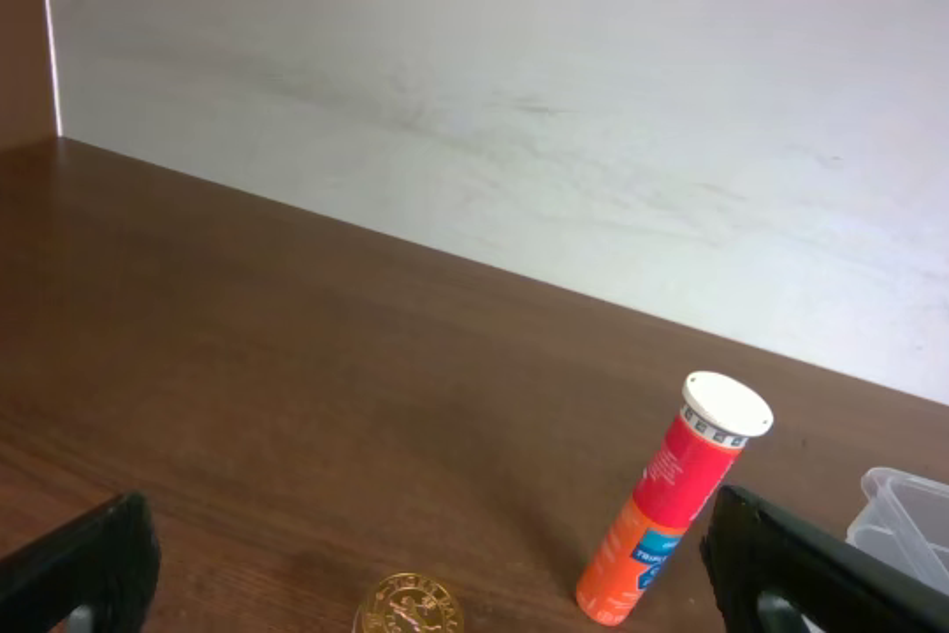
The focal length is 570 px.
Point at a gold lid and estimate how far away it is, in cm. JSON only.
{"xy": [410, 605], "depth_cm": 26.1}
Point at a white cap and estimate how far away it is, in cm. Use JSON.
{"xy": [726, 403], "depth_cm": 21.4}
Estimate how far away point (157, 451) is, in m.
0.31
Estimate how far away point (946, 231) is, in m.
0.52
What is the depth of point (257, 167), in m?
0.64
